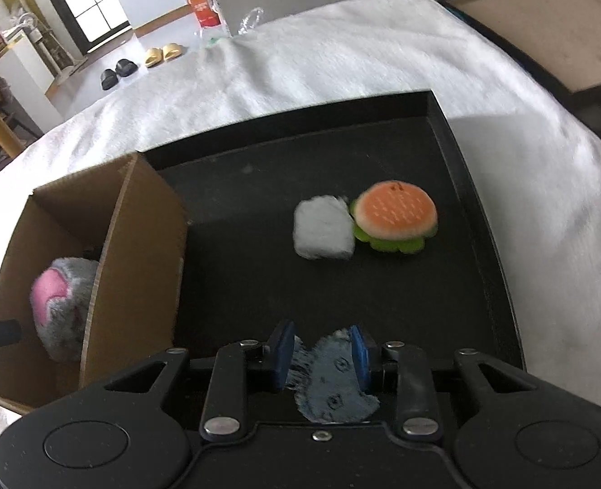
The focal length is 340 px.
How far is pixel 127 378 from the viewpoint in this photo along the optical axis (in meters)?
0.073

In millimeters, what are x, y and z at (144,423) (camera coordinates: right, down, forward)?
(-31, 35, 54)

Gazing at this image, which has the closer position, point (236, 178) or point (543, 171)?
point (543, 171)

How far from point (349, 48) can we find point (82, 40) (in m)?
3.125

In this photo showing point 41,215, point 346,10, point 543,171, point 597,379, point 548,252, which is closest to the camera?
point 597,379

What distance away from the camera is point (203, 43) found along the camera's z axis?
153.4 centimetres

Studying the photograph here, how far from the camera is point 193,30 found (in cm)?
169.9

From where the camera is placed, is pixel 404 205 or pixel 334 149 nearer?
pixel 404 205

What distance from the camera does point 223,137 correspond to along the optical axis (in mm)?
318

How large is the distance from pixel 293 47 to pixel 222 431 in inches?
19.48

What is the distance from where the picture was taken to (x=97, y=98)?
1595 mm

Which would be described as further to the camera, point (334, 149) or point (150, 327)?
point (334, 149)

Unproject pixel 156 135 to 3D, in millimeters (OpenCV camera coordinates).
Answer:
(-195, -146, 409)

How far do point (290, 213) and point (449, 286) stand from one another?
0.448ft

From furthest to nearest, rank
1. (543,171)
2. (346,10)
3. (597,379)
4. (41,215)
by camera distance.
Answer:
(346,10) > (41,215) > (543,171) > (597,379)

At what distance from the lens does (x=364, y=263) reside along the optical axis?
23.7cm

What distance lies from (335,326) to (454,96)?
26.8 cm

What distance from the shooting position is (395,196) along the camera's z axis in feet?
0.735

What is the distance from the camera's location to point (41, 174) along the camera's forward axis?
48.0 cm

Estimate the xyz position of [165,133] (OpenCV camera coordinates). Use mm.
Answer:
(-179, -146, 405)

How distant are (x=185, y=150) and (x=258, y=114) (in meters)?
0.096

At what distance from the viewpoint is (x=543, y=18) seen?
0.356 metres

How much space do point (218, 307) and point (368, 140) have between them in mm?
194
